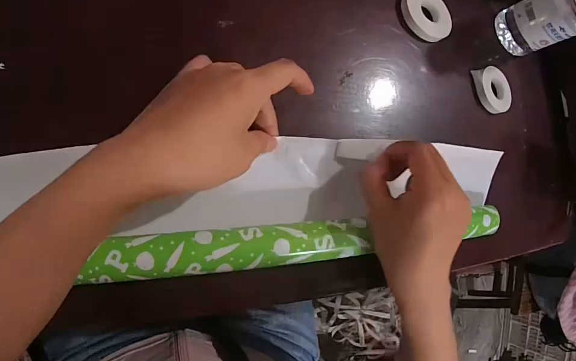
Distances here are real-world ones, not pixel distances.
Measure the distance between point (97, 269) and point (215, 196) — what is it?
0.102m

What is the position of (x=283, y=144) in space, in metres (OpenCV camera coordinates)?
(-0.003, -0.027, 0.282)

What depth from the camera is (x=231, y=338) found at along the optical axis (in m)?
0.376

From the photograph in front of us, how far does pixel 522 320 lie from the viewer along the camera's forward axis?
130.2cm

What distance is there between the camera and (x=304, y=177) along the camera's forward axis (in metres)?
0.293

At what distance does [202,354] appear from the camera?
1.106 feet

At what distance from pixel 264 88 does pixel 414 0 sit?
0.239 metres

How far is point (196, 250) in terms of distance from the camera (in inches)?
9.37

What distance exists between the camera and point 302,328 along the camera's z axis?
48.6 cm

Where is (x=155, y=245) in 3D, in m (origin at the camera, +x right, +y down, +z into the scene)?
(-0.088, 0.043, 0.232)

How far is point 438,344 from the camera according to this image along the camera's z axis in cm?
26.9

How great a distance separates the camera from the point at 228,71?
0.690 ft

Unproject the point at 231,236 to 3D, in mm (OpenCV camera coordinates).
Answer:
(-39, 38, 250)

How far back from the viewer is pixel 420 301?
0.255 metres
